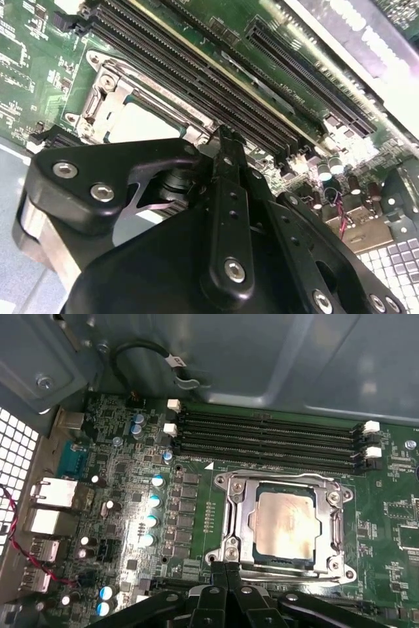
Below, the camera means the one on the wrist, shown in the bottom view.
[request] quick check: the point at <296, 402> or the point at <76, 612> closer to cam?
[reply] Closer: the point at <76, 612>
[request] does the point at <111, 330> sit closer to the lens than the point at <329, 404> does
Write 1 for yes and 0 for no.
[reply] 1
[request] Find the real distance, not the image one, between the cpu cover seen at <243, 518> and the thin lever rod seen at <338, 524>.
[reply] It comes to 6.6cm.
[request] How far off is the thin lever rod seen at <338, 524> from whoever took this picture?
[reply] Close to 17.9cm.
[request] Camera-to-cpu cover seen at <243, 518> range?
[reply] It's roughly 18.0cm from the lens.
